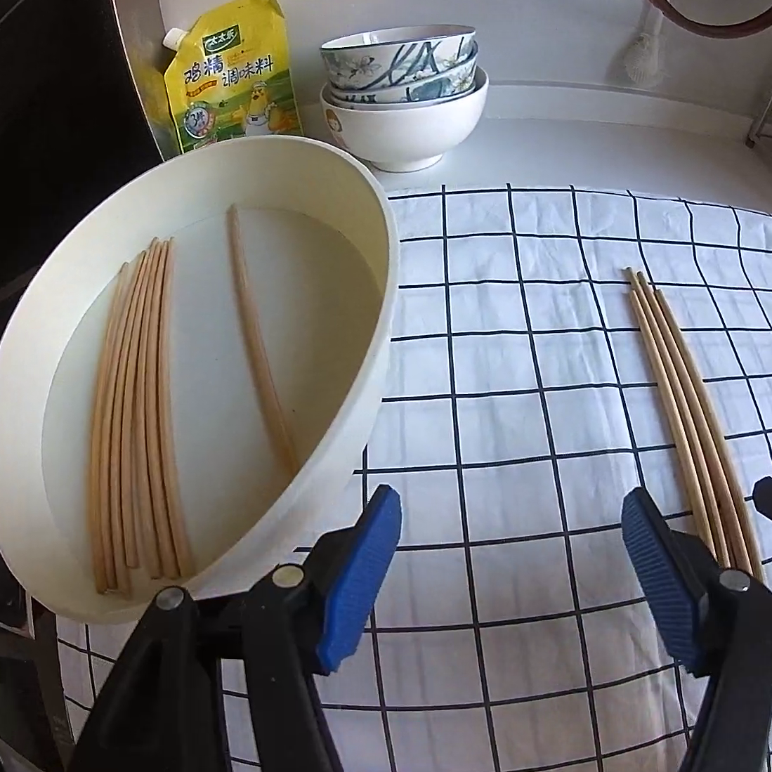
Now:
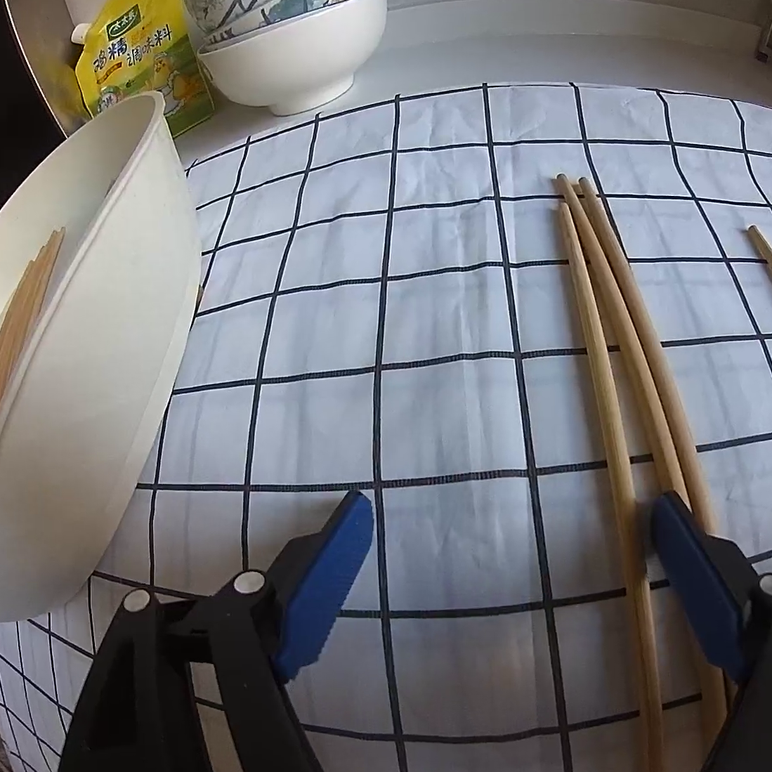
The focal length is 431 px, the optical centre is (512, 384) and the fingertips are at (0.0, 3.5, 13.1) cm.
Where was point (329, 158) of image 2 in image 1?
[462, 230]
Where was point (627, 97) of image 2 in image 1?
[666, 208]
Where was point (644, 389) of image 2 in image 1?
[691, 408]
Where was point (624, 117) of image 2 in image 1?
[664, 224]
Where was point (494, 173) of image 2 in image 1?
[585, 261]
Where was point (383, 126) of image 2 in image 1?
[501, 211]
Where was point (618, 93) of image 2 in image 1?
[660, 204]
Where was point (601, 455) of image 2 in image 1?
[672, 443]
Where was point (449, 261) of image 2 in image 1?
[569, 324]
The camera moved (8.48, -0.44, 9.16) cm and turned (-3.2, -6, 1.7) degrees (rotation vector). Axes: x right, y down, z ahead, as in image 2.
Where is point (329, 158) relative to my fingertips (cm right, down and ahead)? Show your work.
Same point in image 1: (462, 230)
Lens distortion: too large to triangulate
Depth ≈ 18.5 cm
Right of the camera ≈ -9.4 cm
Down from the camera ≈ -11.6 cm
From the fingertips = (right, down, depth) - fingertips = (-9.4, -11.6, 18.5) - (0.0, 3.5, 13.1) = (-9.4, -15.1, 5.4) cm
Between the fingers? no
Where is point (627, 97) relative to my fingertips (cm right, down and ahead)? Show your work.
Same point in image 1: (666, 208)
Lens distortion: noticeable, but triangulation still works here
Corrected for the turn = (666, 208) rotated by (3.2, 6, -1.7) degrees = (718, 165)
Parallax in x = 718 - 627 = 91 px
Pixels from centre = 718 - 512 = 206 px
Depth = (focal length · move right - pixels from centre · move ahead) / parallax = (431 · 8.48 - 206 · 9.16) / 91 = (3654.88 - 1886.96) / 91 = 1767.92 / 91 = 19.4 cm
Right of the camera ≈ 6.4 cm
Down from the camera ≈ -15.9 cm
From the fingertips = (right, down, depth) - fingertips = (6.4, -15.9, 19.4) - (0.0, 3.5, 13.1) = (6.4, -19.4, 6.3) cm
Between the fingers? no
